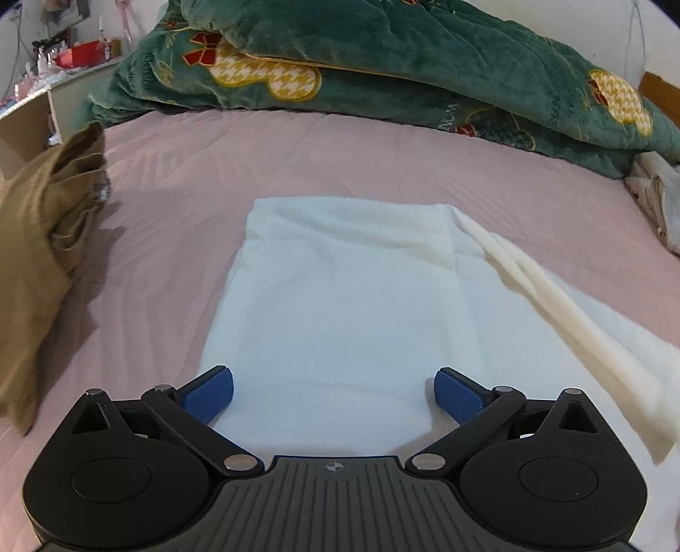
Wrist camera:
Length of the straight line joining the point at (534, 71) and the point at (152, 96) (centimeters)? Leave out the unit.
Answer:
73.5
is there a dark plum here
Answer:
No.
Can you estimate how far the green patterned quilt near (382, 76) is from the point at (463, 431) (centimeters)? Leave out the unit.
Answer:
52.7
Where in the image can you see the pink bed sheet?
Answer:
(170, 221)
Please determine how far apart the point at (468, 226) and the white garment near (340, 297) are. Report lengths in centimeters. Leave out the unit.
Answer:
12.6
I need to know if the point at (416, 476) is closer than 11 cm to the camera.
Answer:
Yes.
